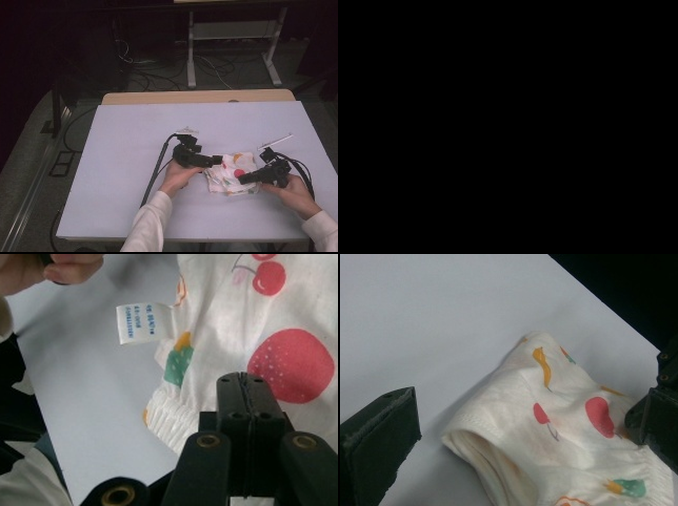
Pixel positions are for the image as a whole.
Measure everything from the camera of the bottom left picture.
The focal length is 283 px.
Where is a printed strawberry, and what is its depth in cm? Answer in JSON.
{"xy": [289, 364], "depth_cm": 12.5}
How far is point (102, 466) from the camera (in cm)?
20.1
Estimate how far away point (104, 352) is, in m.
0.23
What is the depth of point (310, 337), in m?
0.12
